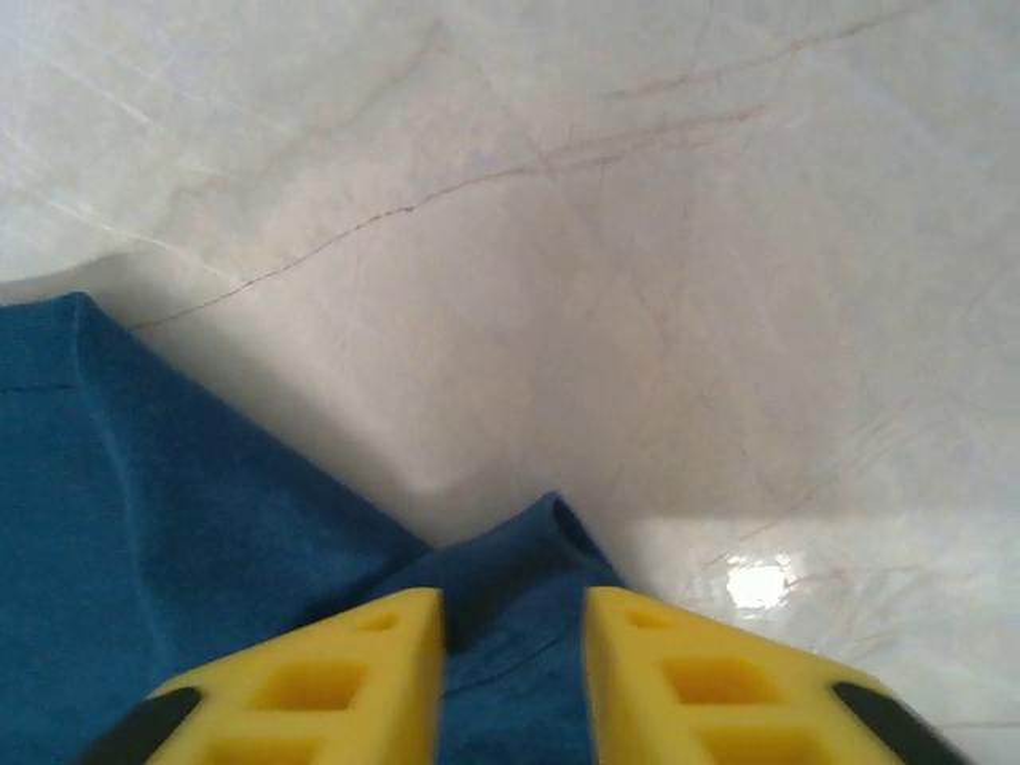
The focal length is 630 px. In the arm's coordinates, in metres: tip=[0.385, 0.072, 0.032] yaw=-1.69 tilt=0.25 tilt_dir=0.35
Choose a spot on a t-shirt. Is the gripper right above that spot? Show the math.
T-shirt: pixel (193, 528)
Going straight down, the gripper lands at: (522, 565)
Gap right in the image ≈ -0.058 m
Gap up in the image ≈ 0.005 m
Image right, in the arm's axes = (cos(yaw), sin(yaw)) = (cos(-1.69), sin(-1.69)) = (-0.119, -0.993)
Image up, in the arm's axes = (-sin(yaw), cos(yaw)) = (0.993, -0.119)
Move = gap right × image right + gap up × image up = -0.058 × (-0.119, -0.993) + 0.005 × (0.993, -0.119) = (0.012, 0.057) m
Target = tip + move = (0.385, 0.072) + (0.012, 0.057) = (0.397, 0.129) m
Length of the move = √(0.012² + 0.057²) = 0.058 m
Lined up (within 0.02 m)? 0.058 ≥ 0.02, so no
